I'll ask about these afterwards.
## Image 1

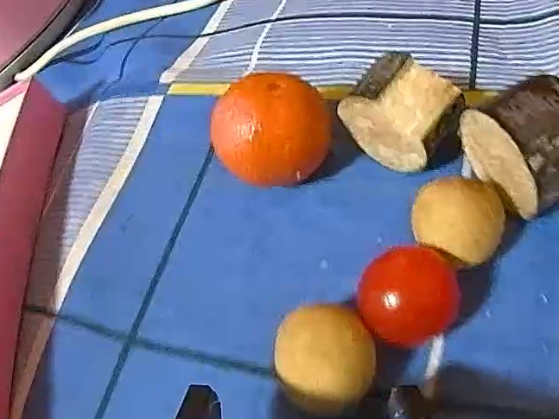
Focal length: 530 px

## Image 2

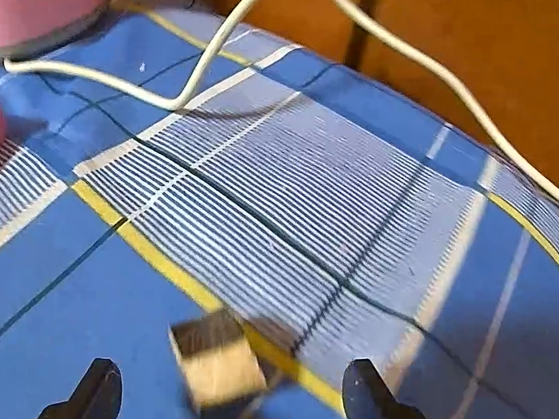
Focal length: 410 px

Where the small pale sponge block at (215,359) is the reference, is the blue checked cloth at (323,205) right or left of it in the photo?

Right.

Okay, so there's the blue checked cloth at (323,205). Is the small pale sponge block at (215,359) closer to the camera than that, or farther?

Closer.

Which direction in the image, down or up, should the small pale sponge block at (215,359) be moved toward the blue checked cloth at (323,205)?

Up.

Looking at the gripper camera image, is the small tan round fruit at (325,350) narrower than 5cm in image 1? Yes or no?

Yes.

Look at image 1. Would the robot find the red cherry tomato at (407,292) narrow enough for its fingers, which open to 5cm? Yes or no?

Yes.

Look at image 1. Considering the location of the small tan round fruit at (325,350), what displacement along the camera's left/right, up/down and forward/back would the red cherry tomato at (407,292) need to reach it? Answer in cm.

Left by 2.0cm, down by 1.4cm, back by 0.2cm.

